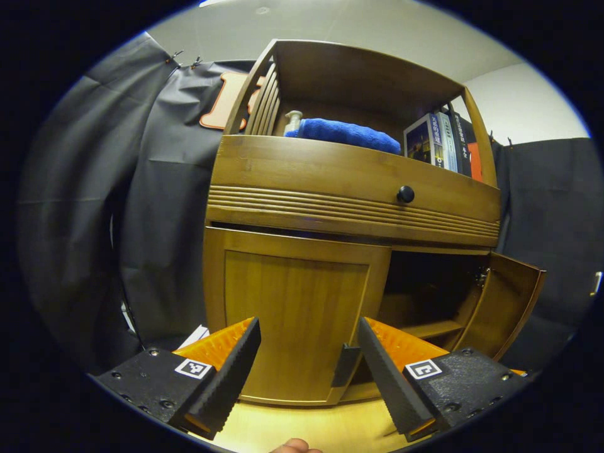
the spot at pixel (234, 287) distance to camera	263 millimeters.
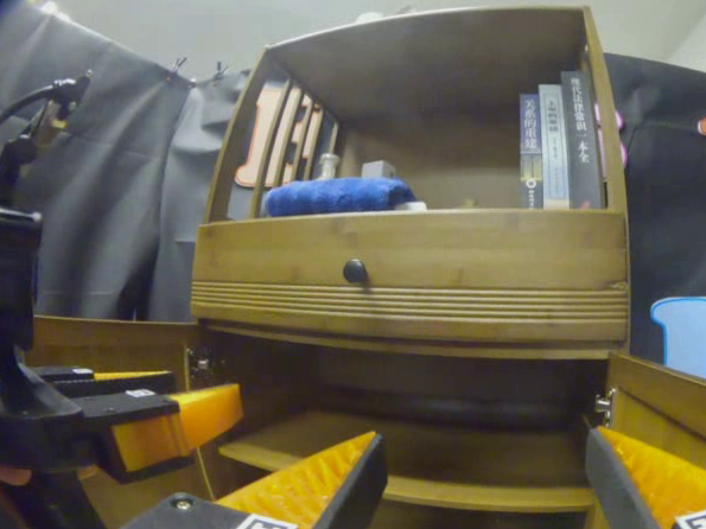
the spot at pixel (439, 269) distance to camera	369 millimeters.
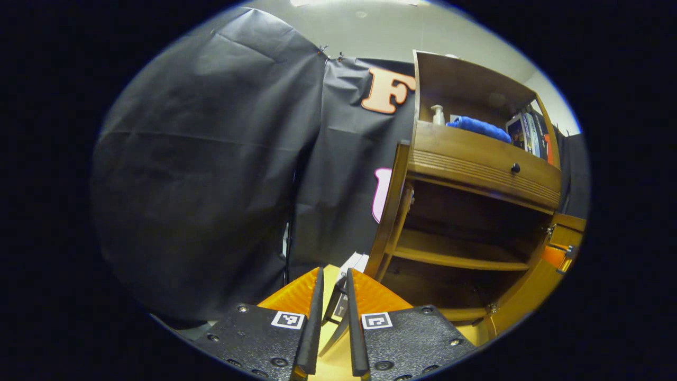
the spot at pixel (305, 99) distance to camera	584 millimeters.
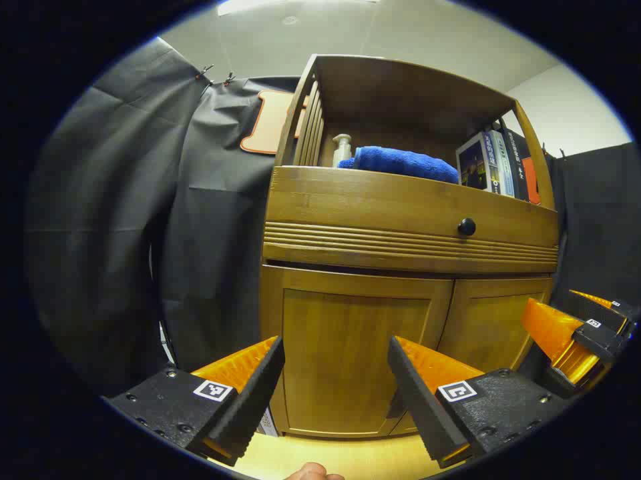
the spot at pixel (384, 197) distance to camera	266 millimeters.
